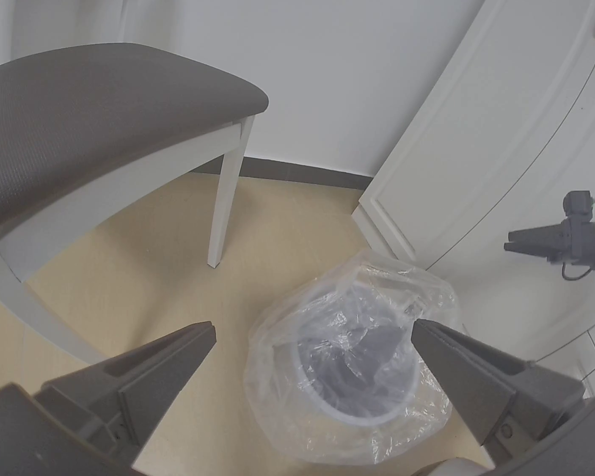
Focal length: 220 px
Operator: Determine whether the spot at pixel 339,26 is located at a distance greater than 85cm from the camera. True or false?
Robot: false
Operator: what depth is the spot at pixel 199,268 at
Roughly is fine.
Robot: 54cm, roughly.
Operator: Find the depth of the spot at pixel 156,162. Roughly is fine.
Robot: 18cm from the camera.
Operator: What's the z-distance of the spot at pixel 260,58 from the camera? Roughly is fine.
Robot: That's 52cm.
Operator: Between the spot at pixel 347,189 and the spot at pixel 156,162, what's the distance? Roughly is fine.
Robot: roughly 103cm
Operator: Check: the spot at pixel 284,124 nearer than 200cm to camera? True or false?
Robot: true
